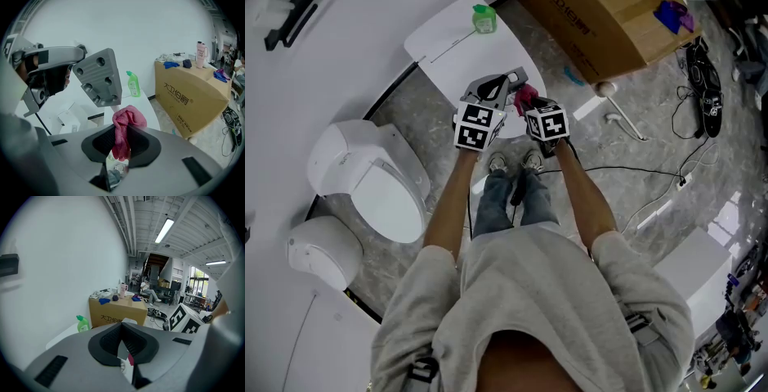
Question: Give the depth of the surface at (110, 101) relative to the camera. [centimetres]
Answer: 11.0cm

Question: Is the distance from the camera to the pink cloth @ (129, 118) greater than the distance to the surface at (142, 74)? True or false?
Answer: false

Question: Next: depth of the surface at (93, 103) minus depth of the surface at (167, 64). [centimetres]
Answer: 39.5cm

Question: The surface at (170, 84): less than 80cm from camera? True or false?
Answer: true

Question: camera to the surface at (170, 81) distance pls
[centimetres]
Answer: 47.4cm

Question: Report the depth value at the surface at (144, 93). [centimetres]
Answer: 49.7cm

